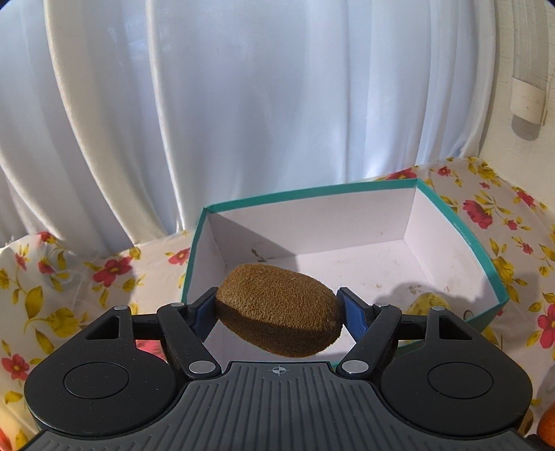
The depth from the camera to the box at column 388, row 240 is 0.374 meters.
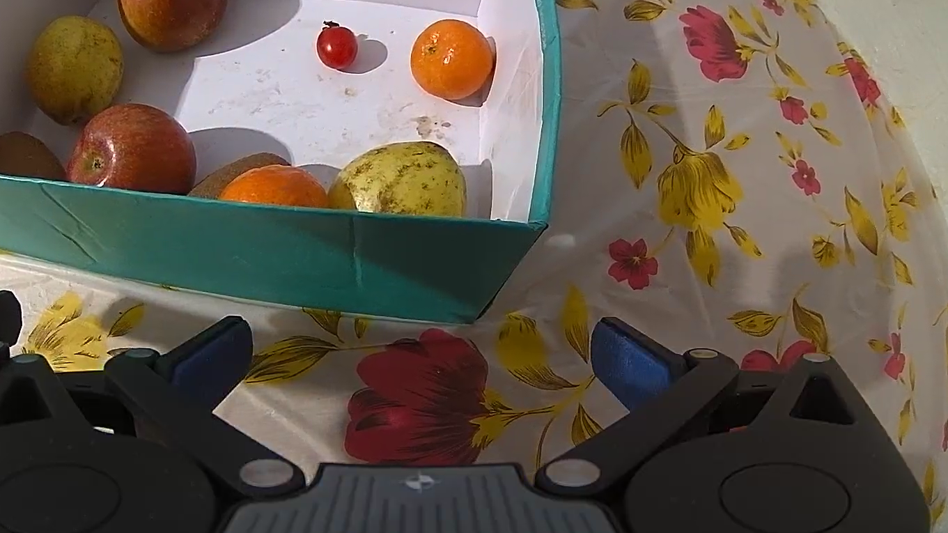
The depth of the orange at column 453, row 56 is 0.264 meters.
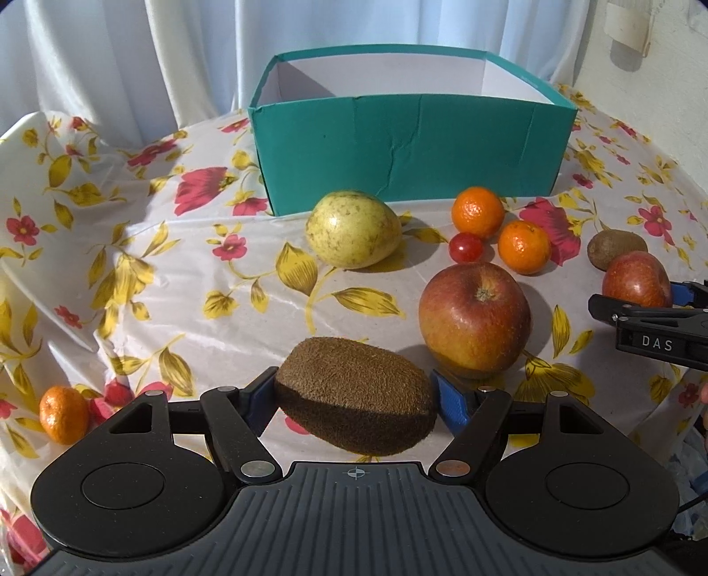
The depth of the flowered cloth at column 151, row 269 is 0.263 meters.
